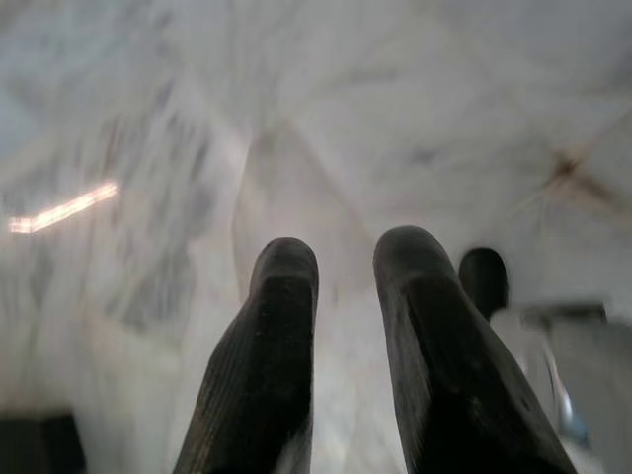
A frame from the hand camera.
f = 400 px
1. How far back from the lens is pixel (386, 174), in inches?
about 27.0 inches
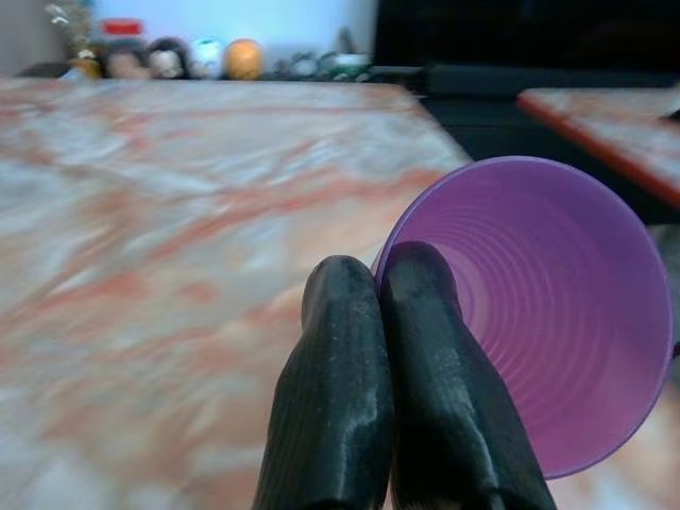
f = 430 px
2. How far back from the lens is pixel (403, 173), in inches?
about 18.1 inches
